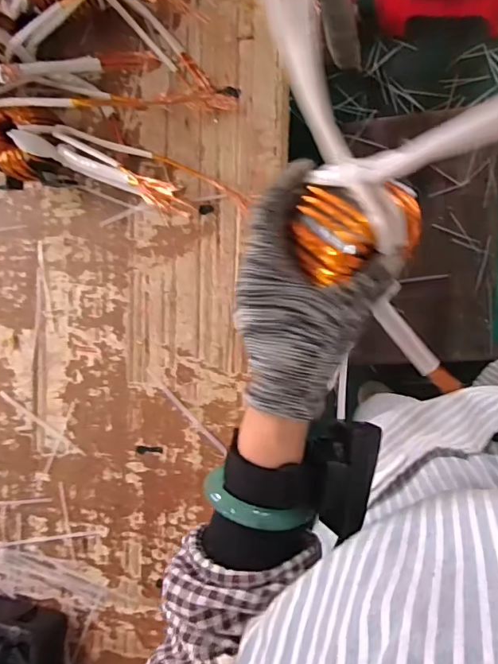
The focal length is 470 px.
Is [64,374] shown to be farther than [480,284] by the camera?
No

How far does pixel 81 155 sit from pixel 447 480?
489 millimetres

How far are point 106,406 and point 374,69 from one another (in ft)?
3.593

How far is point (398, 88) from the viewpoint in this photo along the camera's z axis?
1.171 metres

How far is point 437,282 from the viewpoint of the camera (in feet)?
3.154

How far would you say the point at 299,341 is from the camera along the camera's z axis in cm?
26.1

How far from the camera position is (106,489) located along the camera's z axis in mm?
611

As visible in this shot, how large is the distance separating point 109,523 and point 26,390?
0.198 metres

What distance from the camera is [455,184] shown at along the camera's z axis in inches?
38.70

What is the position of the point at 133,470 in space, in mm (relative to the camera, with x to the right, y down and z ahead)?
(-124, 161, 595)

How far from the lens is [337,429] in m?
0.308

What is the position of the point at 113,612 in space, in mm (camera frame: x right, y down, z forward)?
(-149, 334, 614)

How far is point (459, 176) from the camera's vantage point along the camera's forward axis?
0.977 meters

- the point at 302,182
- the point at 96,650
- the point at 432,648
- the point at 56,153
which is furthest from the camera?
the point at 96,650

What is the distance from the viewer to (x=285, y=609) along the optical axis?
8.83 inches

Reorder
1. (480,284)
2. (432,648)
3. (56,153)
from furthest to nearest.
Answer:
(480,284), (56,153), (432,648)

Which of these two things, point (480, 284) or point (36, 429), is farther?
point (480, 284)

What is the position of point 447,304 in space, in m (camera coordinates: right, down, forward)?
(0.444, -0.063, 0.961)

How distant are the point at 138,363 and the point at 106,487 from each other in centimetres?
15.6

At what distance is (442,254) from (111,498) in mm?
773

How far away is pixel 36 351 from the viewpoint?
64.7 cm

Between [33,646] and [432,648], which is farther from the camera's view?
[33,646]

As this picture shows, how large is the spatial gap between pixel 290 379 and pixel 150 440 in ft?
1.179
